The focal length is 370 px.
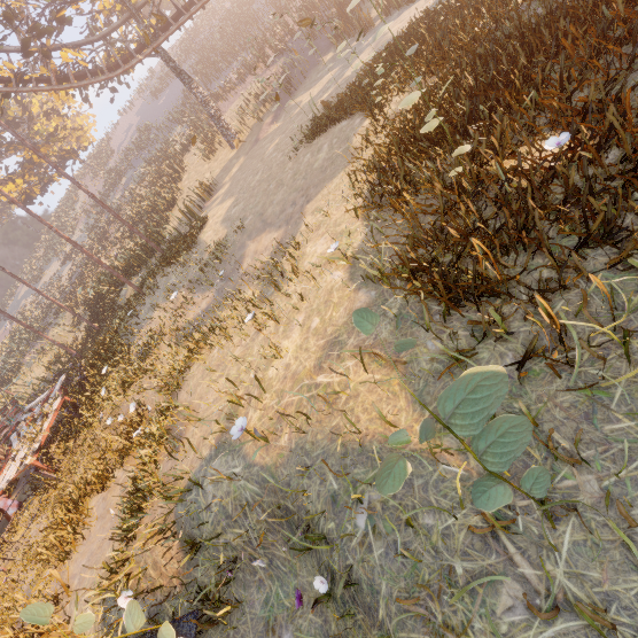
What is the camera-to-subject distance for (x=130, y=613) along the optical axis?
155 inches

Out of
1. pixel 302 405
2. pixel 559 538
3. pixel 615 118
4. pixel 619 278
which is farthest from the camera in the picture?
pixel 302 405

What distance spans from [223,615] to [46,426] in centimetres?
1052

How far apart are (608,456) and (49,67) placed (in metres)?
27.1

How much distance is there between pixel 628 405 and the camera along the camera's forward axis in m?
2.11

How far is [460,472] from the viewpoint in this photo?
241 centimetres

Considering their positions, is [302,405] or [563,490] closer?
[563,490]

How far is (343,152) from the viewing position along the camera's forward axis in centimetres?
882

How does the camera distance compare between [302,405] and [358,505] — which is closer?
[358,505]

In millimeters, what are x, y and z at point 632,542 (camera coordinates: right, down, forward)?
(1453, 1030, 1786)

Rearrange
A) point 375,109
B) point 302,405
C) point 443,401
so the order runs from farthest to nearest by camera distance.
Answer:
point 375,109 → point 302,405 → point 443,401

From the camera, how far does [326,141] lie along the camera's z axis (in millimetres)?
10417

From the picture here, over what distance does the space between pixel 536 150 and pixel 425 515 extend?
12.4 feet

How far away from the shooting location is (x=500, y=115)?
14.0 ft

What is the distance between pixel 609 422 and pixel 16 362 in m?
41.3

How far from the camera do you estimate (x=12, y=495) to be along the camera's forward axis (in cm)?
1168

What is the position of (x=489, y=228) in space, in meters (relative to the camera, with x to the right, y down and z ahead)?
(1.71, -0.91, 3.69)

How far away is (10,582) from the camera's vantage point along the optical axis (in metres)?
7.83

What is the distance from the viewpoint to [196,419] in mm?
5721

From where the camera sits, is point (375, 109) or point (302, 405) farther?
point (375, 109)

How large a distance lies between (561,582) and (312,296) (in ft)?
13.4

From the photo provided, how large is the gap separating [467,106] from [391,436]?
4.91 m

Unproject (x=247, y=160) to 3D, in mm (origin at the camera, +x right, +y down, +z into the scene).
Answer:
(-3834, -8476, 19083)
